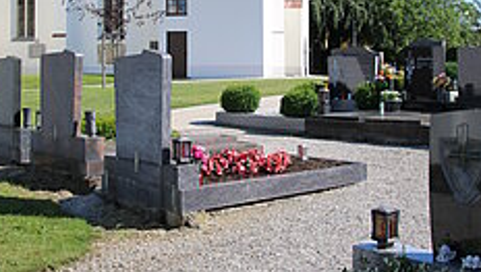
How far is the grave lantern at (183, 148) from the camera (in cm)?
892.2
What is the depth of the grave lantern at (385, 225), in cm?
564.1
